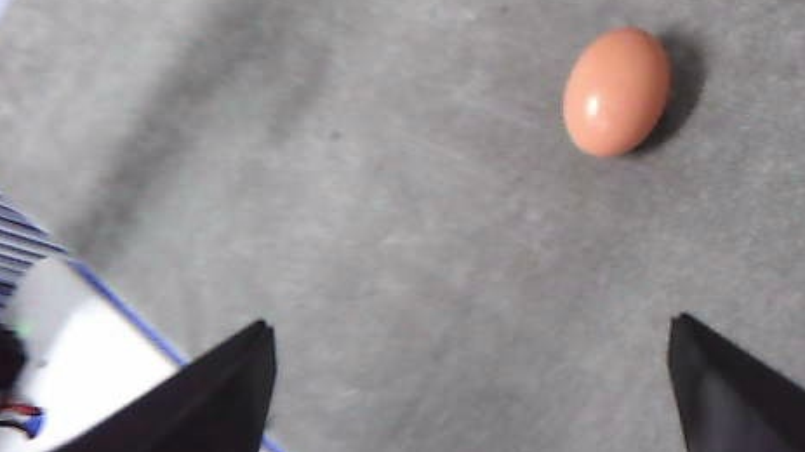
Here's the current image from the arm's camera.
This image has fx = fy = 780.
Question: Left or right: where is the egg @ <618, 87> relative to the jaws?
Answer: Right.

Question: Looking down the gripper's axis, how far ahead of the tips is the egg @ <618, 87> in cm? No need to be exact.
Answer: About 21 cm, forward only.

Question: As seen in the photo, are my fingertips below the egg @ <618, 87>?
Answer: Yes.

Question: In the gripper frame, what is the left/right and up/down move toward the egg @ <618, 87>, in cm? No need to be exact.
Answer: You'd move 6 cm right and 2 cm down.

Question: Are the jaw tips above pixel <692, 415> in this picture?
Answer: Yes.

